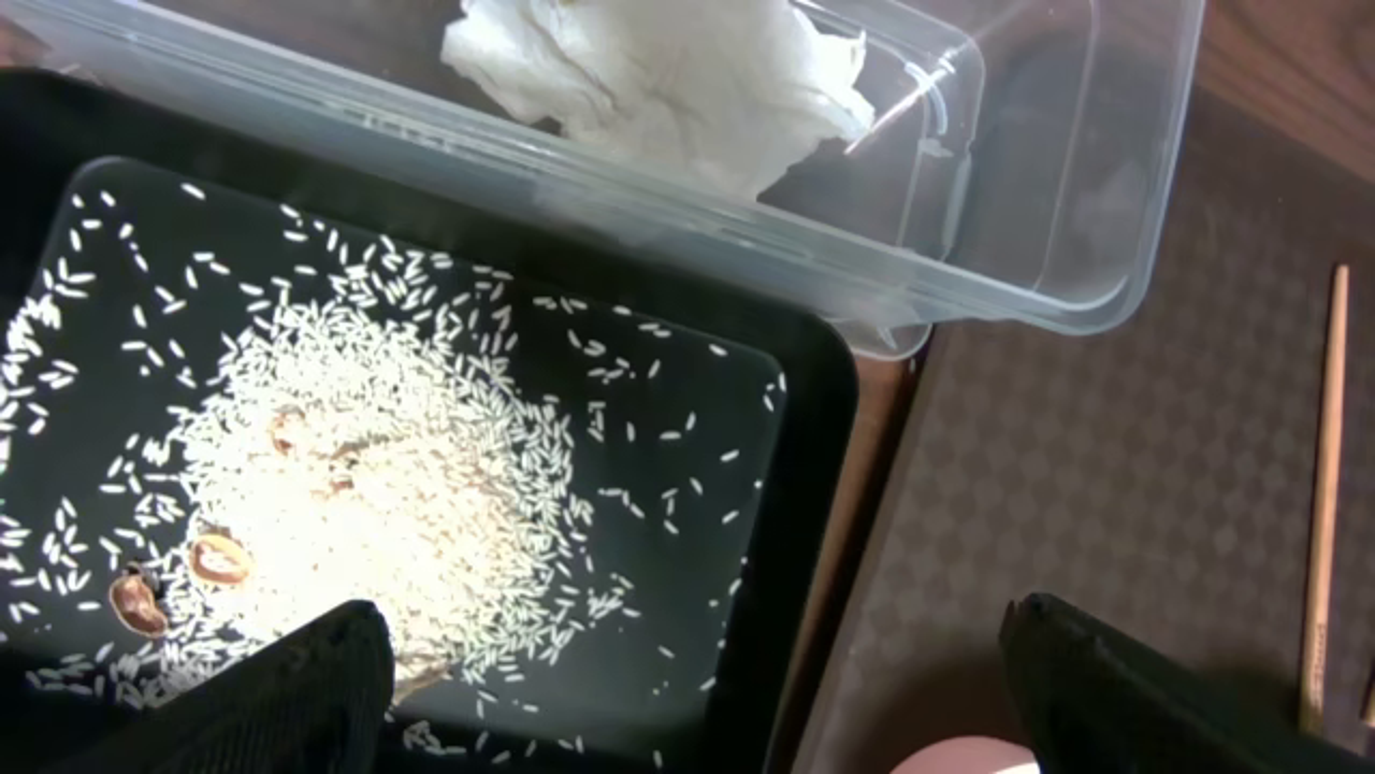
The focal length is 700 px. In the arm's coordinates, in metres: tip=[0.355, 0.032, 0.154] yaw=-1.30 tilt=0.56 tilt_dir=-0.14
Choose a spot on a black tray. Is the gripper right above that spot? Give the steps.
Black tray: at (74, 125)
Spot straight below the gripper: (582, 504)
Offset right in the image ≈ -0.153 m
Offset up in the image ≈ 0.116 m
Image right, in the arm's axes = (cos(yaw), sin(yaw)) = (cos(-1.30), sin(-1.30)) = (0.267, -0.964)
Image up, in the arm's axes = (-sin(yaw), cos(yaw)) = (0.964, 0.267)
Move = offset right × image right + offset up × image up = -0.153 × (0.267, -0.964) + 0.116 × (0.964, 0.267) = (0.071, 0.178) m
Goal = tip + move = (0.355, 0.032) + (0.071, 0.178) = (0.426, 0.210) m
Distance to move = √(0.071² + 0.178²) = 0.192 m
Lined up (within 0.02 m)? 0.192 ≥ 0.02, so no
